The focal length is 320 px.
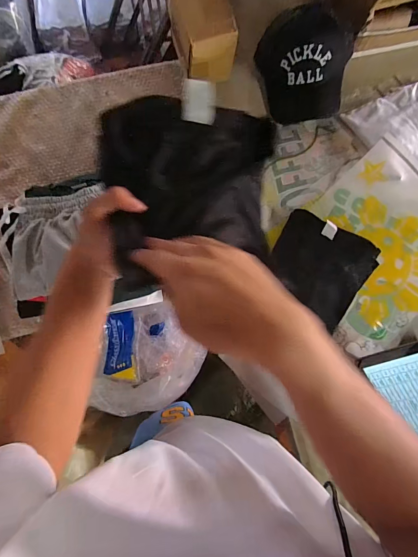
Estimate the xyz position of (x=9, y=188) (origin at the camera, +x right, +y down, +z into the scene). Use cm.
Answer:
(-52.5, -23.8, 81.8)

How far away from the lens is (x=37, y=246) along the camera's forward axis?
1.750 ft

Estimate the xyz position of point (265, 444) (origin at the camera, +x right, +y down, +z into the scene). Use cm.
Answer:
(8.7, 25.7, 49.6)

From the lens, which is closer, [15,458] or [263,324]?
[263,324]

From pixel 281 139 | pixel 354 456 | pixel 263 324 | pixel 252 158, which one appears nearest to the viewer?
pixel 263 324

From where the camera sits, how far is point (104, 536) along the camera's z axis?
0.25 metres

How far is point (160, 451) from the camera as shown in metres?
0.45

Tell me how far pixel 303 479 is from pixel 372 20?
940mm

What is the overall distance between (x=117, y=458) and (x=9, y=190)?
2.454ft

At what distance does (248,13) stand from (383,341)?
85.3cm

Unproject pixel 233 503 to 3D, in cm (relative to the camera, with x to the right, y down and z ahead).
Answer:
(2.4, 23.1, 32.8)

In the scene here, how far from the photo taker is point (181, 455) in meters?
0.45

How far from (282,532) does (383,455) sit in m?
0.12

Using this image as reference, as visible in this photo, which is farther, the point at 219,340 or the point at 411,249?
the point at 411,249

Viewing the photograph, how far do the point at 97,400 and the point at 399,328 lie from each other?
2.628ft

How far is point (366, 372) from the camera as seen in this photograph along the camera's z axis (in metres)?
0.66

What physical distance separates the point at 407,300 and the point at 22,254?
0.76 m

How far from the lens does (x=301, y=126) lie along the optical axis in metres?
0.77

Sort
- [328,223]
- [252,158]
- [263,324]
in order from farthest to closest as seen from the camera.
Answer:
1. [328,223]
2. [252,158]
3. [263,324]

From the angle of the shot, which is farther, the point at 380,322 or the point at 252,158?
the point at 380,322

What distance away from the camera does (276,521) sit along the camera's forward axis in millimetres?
301

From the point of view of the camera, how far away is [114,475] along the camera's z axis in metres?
0.35

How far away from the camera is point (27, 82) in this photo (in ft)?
4.10
